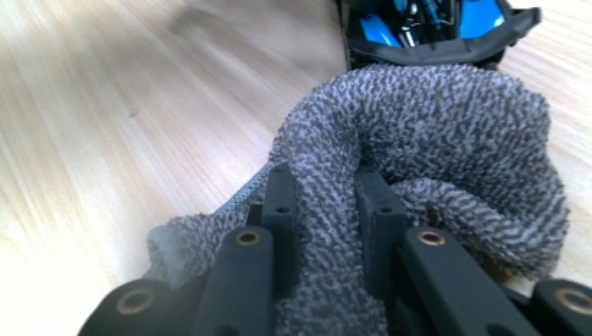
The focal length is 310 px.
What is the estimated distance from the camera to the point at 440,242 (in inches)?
2.53

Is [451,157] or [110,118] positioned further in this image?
[110,118]

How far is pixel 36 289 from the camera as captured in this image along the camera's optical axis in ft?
0.413

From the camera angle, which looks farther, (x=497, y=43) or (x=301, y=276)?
(x=497, y=43)

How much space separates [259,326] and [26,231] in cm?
15.2

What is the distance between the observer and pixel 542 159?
0.081 meters

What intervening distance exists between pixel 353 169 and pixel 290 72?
0.093 meters

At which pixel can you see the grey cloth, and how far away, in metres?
[435,133], 0.086 metres

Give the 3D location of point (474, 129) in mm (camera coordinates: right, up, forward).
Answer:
(48, 10, 84)

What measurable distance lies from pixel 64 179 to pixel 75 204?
0.018m

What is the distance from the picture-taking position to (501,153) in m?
0.082

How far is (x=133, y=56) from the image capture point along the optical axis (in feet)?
0.638

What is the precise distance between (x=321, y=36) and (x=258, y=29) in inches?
1.58

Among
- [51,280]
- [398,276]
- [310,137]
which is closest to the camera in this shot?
[398,276]

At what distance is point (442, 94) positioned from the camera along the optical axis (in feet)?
0.283

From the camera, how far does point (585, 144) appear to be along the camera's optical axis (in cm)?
11.9

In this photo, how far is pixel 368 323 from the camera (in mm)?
65

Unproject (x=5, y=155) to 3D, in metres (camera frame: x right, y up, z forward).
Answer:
(-0.159, 0.007, 0.169)
